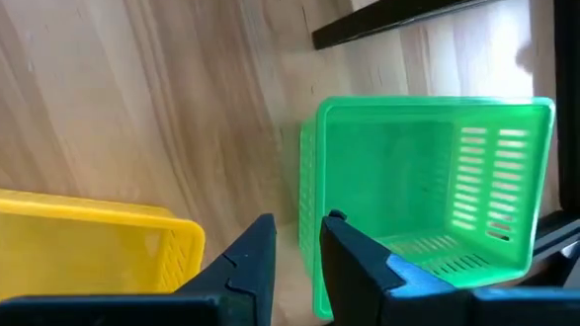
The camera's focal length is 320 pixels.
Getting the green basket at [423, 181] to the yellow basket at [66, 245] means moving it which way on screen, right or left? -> left
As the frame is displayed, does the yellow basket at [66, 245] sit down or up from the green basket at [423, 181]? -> down
